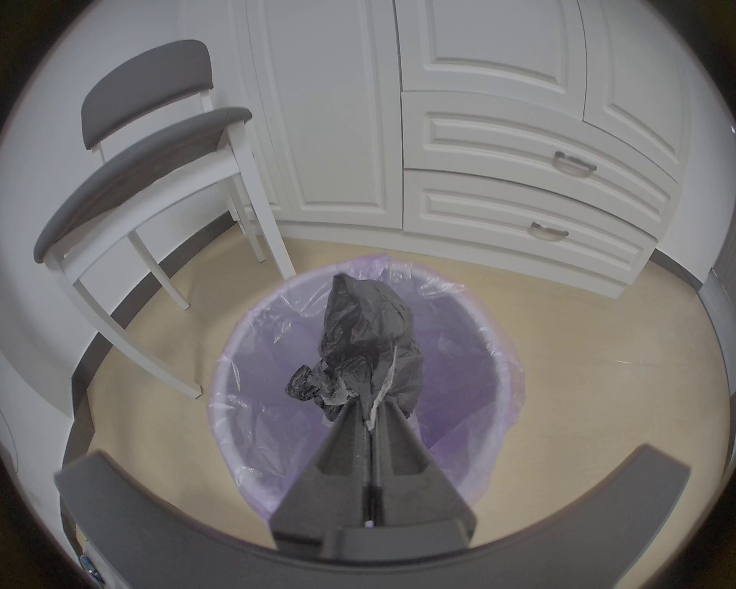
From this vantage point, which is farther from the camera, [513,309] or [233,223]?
[233,223]

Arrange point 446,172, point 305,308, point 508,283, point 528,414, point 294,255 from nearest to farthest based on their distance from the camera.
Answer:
1. point 305,308
2. point 528,414
3. point 446,172
4. point 508,283
5. point 294,255

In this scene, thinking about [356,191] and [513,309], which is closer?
[513,309]

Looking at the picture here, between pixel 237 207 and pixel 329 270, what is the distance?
54.3 cm

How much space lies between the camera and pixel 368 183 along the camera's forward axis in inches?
19.67

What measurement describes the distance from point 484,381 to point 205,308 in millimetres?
747

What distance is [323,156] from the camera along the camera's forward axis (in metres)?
0.478

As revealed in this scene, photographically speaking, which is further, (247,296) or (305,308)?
(247,296)

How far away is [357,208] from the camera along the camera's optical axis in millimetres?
572

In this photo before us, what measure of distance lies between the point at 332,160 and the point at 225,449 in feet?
2.009

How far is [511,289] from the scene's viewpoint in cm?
48.2

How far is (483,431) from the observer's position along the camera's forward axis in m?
0.099

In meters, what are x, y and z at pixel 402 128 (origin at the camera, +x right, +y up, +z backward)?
(0.080, 0.379, -0.366)

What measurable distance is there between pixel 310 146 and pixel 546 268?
77.1 cm

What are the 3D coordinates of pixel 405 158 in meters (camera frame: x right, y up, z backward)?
(0.092, 0.330, -0.416)

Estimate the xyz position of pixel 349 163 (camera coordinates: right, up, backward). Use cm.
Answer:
(-4.8, 35.3, -47.4)

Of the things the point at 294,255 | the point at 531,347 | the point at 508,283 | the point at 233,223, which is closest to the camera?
the point at 531,347

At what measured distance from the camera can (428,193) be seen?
46.2cm

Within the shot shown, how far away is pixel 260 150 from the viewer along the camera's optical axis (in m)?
0.511

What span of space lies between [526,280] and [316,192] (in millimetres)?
697

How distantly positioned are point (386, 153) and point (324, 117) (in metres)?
0.191

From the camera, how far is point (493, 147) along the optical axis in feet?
1.060

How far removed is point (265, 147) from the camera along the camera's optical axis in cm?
49.9
